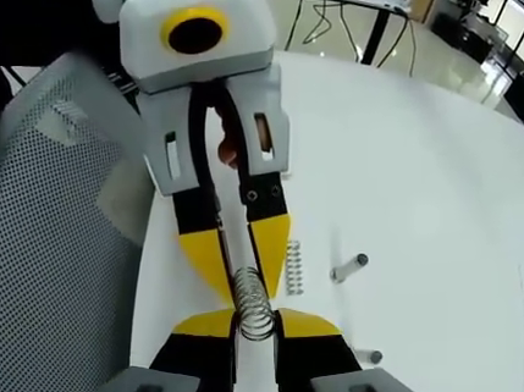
Q1. how far away is the small steel spring at (x=252, y=301) from the camera in this shot
A1. 12.4 centimeters

Q2. the small steel spring at (x=252, y=301), width
A2. 1.7 centimeters

